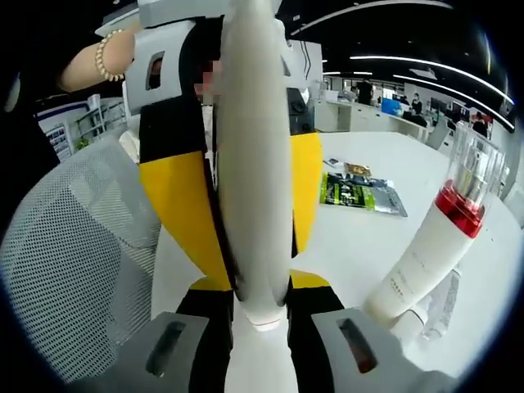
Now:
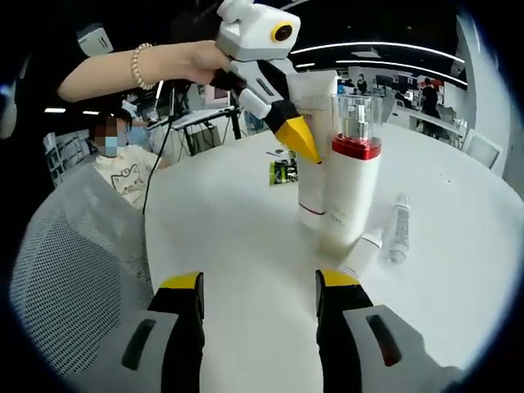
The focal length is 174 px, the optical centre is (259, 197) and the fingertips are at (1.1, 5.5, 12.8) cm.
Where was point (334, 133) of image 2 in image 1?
[446, 185]
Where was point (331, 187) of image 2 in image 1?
[409, 248]
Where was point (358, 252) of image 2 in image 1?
[404, 325]
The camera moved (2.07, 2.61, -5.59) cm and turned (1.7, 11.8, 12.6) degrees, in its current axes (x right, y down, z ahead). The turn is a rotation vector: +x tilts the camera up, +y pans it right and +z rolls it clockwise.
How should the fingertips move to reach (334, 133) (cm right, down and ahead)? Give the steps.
In image 1: (446, 185)
Lens distortion: too large to triangulate
Depth ≈ 13.4 cm
Right of the camera ≈ 6.5 cm
Down from the camera ≈ -5.5 cm
From the fingertips = (right, down, depth) − fingertips = (6.5, -5.5, 13.4) − (1.1, 5.5, 12.8) = (5.4, -11.0, 0.6) cm
Would closing now pinch that exact spot? no
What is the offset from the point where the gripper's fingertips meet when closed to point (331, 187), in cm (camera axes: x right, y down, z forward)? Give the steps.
In image 1: (409, 248)
Lens distortion: too large to triangulate
Depth ≈ 15.1 cm
Right of the camera ≈ 6.6 cm
Down from the camera ≈ -0.9 cm
From the fingertips = (right, down, depth) − fingertips = (6.6, -0.9, 15.1) − (1.1, 5.5, 12.8) = (5.5, -6.4, 2.3) cm
Would closing now pinch that exact spot? no
